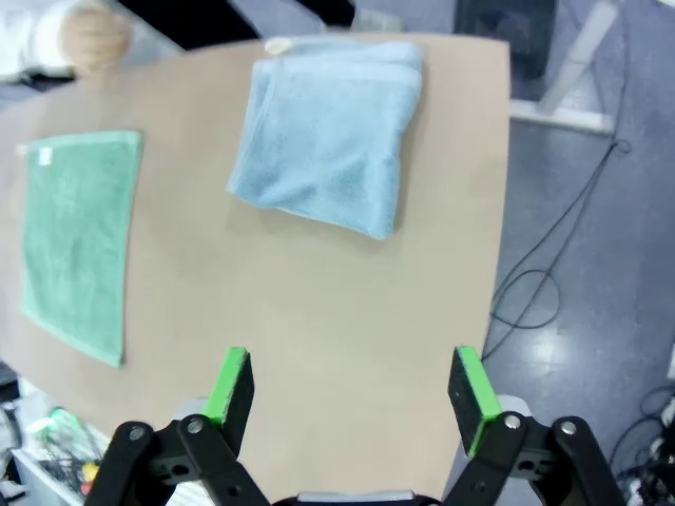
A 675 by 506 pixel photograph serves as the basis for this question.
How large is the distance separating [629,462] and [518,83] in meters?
1.49

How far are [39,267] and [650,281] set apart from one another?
5.520 feet

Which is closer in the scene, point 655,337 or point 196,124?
point 196,124

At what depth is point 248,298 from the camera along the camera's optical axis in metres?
0.42

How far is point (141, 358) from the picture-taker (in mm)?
471

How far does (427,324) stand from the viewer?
362 millimetres

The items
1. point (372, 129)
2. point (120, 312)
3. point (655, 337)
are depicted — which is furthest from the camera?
point (655, 337)

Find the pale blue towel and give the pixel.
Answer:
(328, 131)

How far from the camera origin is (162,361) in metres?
0.46

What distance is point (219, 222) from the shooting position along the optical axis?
0.42m

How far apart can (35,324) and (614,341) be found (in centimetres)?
161.4

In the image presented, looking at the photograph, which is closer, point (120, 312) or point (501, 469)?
point (501, 469)

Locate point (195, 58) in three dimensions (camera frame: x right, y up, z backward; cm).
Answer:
(-19.0, 26.8, -42.8)

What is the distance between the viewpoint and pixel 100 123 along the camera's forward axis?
483mm

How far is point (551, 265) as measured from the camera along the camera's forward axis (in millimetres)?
1118

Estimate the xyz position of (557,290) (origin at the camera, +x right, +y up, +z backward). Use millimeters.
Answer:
(714, -94, -1114)

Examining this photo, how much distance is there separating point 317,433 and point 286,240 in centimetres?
21.8

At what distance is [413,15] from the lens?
1.19m

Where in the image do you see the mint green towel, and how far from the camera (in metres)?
(79, 237), 0.501 metres
